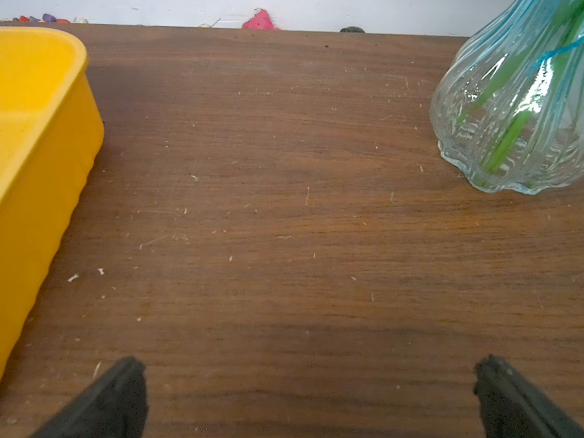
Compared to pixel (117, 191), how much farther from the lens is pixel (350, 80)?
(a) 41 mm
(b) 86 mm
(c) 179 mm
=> b
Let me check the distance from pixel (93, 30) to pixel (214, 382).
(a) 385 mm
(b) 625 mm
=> a
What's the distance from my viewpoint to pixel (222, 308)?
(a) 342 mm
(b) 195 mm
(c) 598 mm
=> b
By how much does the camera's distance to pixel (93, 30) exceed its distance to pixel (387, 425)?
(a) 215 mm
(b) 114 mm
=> a
